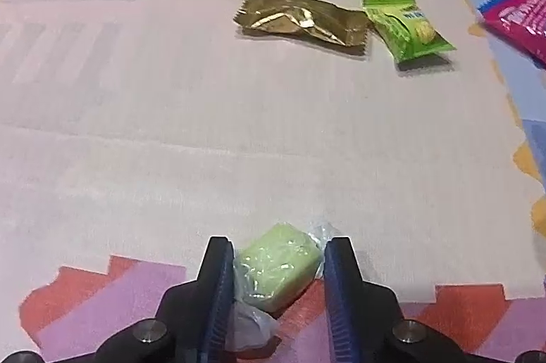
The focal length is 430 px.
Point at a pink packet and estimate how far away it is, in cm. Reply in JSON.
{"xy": [528, 17], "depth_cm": 19.5}
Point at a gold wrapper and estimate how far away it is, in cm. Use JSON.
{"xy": [269, 13], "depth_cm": 19.2}
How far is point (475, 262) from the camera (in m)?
0.131
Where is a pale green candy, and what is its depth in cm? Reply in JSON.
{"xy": [277, 264], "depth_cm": 11.7}
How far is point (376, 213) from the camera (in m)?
0.141
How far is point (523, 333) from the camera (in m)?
0.115
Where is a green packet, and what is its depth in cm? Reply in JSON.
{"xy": [410, 36], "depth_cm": 18.1}
